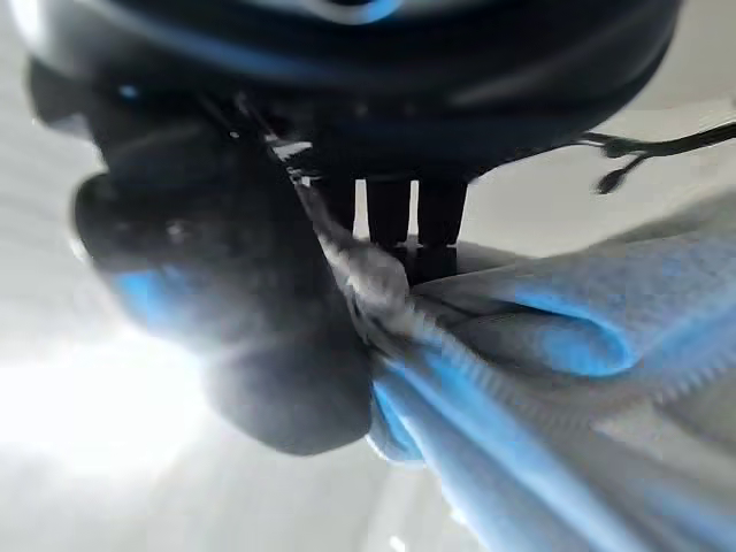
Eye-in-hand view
Q: Please verify whether the lens is less than 8.6 centimeters from the point at [507, 443].
A: yes
Q: What is the distance between the point at [286, 192] and the point at [592, 83], measured point to point? Answer in cm. Number only.
A: 5.7
Q: What distance is the point at [679, 303] from the camera at? Answer in cm. Number only.
A: 6.8
Q: please estimate depth for the point at [644, 280]
Answer in cm. Number only.
A: 7.0
